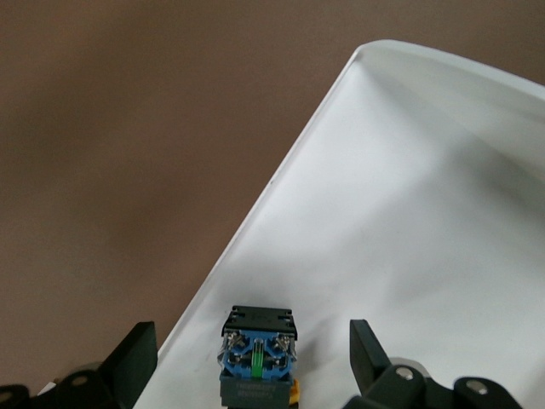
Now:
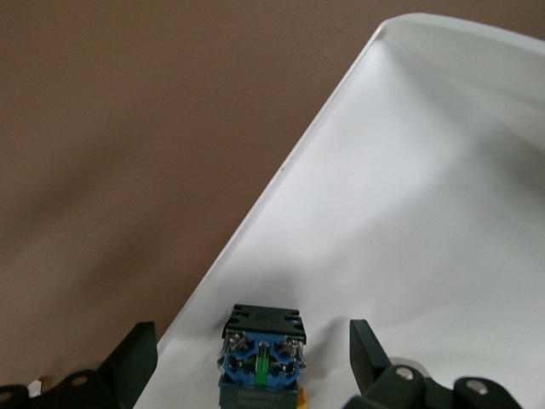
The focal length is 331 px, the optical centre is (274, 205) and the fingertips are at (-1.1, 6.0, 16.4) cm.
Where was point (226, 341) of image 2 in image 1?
[225, 339]
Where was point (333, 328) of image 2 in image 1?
[324, 324]
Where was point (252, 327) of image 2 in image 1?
[247, 325]
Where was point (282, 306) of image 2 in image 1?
[276, 306]
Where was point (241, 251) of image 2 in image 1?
[237, 257]
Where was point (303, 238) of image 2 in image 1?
[294, 243]
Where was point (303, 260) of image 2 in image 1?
[295, 263]
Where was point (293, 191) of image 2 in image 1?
[283, 200]
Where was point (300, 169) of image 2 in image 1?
[288, 182]
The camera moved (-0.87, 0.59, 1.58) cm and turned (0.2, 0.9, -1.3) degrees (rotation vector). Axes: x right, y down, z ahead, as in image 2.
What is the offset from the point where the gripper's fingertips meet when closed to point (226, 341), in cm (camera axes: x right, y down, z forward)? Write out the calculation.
In image 1: (225, 339)
Lens distortion: small
Without the rotation = (225, 339) rotated by (-0.2, -0.9, 1.3) degrees = (217, 339)
Shift in x = 217 - 226 = -9 px, too small to triangulate
Estimated depth ~ 14.8 cm
Right of the camera = (x - centre x) * depth / focal length = (226 - 274) * 14.8 / 331 = -2.1 cm
Down from the camera = (y - centre y) * depth / focal length = (341 - 205) * 14.8 / 331 = 6.1 cm
From the fingertips = (right, down, depth) - fingertips = (-2.1, 6.1, 14.8) - (-1.1, 6.0, 16.4) = (-1.0, 0.1, -1.6) cm
Between the fingers? yes
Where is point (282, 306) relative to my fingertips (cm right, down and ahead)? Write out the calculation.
In image 1: (276, 306)
Lens distortion: small, but there's too little parallax to triangulate reliably
Estimated depth ~ 17.5 cm
Right of the camera = (x - centre x) * depth / focal length = (282 - 274) * 17.5 / 331 = 0.4 cm
Down from the camera = (y - centre y) * depth / focal length = (306 - 205) * 17.5 / 331 = 5.3 cm
From the fingertips = (right, down, depth) - fingertips = (0.4, 5.3, 17.5) - (-1.1, 6.0, 16.4) = (1.5, -0.7, 1.1) cm
Between the fingers? maybe
